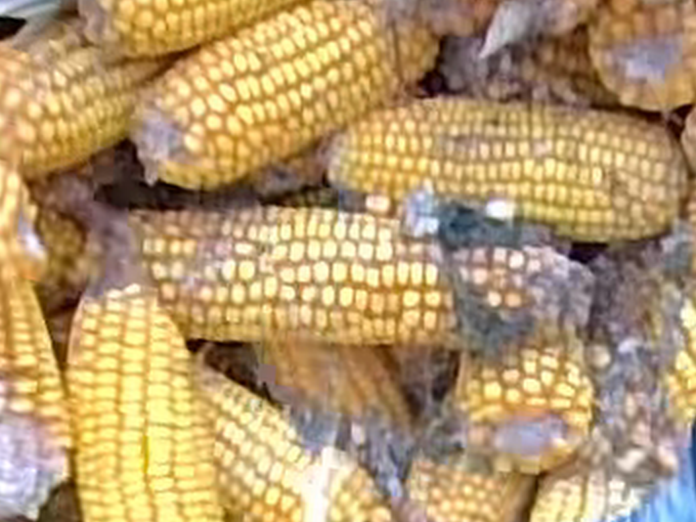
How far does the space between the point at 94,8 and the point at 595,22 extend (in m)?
0.182

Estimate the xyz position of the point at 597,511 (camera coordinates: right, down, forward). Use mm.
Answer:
(99, 100, 564)

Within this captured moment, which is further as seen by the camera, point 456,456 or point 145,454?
point 456,456

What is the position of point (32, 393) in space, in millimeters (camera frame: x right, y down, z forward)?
(-115, 48, 514)

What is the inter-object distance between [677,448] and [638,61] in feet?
0.517

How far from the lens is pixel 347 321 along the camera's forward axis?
1.807 ft

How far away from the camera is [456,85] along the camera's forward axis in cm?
59.1

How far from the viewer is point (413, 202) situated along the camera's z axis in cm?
54.9

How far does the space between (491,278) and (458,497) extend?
0.095 m

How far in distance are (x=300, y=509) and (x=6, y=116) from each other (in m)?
0.194

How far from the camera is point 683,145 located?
0.543 m

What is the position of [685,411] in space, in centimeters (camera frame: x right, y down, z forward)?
(13.4, 6.0, 56.2)

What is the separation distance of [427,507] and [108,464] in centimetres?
13.3

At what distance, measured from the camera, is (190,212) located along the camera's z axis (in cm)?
57.2

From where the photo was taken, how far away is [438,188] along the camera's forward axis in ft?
1.798

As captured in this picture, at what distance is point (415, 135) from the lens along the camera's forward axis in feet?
1.813

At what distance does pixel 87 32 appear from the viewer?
52.2 cm

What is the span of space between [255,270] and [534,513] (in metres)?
0.150

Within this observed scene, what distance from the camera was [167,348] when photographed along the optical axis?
1.743 ft
